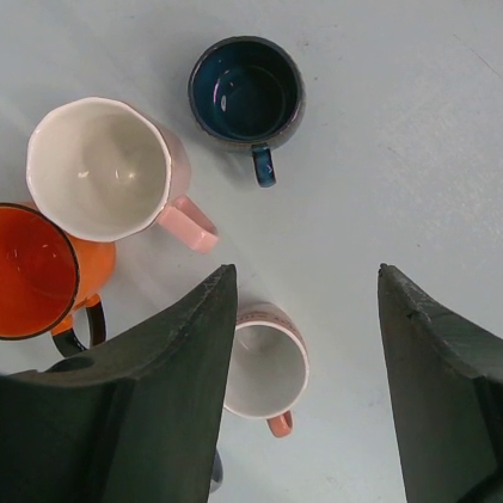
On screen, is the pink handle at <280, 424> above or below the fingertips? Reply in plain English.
The pink handle at <280, 424> appears below the fingertips in the photo.
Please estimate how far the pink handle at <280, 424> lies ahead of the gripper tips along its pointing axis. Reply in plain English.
The axial distance from the jaws to the pink handle at <280, 424> is 1.7 cm.
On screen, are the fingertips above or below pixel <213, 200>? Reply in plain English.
In the photo, the fingertips are below pixel <213, 200>.
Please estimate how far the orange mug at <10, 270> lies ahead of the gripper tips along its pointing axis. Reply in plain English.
The axial distance from the jaws to the orange mug at <10, 270> is 11.6 cm.
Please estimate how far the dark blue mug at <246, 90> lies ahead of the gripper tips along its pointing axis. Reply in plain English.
The axial distance from the jaws to the dark blue mug at <246, 90> is 23.7 cm.
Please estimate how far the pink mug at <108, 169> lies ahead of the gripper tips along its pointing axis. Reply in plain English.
The axial distance from the jaws to the pink mug at <108, 169> is 18.6 cm.
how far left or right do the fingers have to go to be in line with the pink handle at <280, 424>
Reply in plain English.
Measured left/right from the fingertips, the pink handle at <280, 424> sits 2.2 cm left.
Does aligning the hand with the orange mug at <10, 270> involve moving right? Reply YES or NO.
NO
